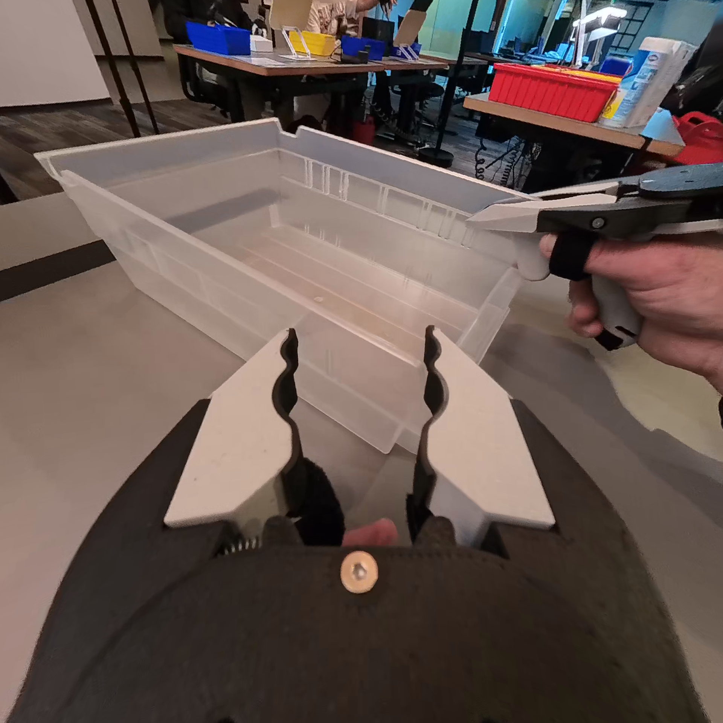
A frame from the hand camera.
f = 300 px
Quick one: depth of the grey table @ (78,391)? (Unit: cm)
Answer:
20 centimeters
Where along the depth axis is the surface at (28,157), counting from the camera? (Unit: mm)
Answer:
2272 millimeters
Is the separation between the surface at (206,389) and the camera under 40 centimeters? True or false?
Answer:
True
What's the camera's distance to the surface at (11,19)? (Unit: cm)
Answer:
258 centimeters
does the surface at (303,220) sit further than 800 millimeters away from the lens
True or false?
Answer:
False
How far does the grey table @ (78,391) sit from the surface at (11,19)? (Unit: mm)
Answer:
4689 millimeters
